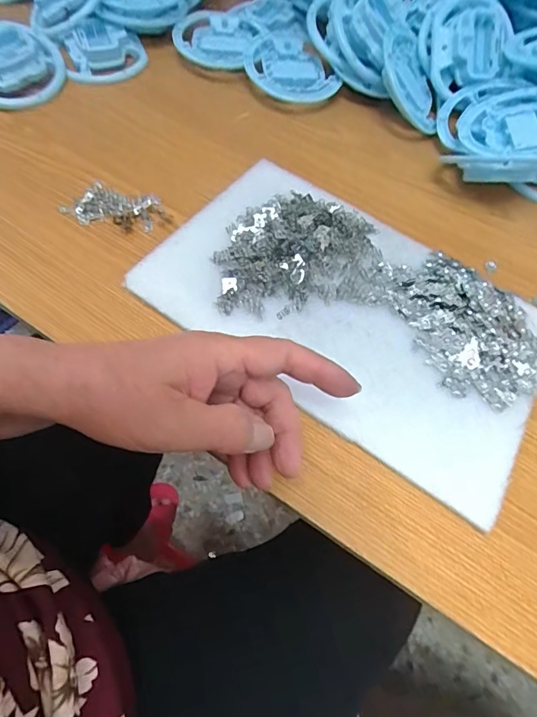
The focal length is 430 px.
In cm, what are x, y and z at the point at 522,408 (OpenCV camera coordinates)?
(18.2, 3.6, 30.8)

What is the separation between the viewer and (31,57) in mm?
455

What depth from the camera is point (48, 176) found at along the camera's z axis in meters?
0.41

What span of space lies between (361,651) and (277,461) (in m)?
0.29

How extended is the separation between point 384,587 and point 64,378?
15.18 inches

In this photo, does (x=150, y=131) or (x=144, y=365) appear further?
(x=150, y=131)

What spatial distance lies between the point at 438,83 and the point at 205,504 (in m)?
0.88

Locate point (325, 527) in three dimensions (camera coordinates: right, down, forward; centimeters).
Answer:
(3.6, 10.6, 27.2)

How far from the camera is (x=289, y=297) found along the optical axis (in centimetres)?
33.5

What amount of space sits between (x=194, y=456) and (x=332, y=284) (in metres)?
0.79

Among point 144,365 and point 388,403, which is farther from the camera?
point 388,403

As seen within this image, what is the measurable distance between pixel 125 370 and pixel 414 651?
970 millimetres

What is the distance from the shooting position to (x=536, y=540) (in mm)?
274

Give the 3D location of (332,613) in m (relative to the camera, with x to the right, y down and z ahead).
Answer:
(0.065, 0.259, 0.438)

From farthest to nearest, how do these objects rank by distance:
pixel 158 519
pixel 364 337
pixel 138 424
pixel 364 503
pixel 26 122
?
1. pixel 158 519
2. pixel 26 122
3. pixel 364 337
4. pixel 364 503
5. pixel 138 424

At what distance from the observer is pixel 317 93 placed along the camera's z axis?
46.3 centimetres

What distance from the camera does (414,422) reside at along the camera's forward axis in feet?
0.98

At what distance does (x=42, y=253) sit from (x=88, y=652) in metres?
0.30

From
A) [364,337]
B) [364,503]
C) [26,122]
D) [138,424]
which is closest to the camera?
[138,424]

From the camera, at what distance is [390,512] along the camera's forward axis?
0.28 meters

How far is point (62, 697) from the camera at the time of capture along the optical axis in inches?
9.63

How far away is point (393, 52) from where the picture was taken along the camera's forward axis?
421 mm
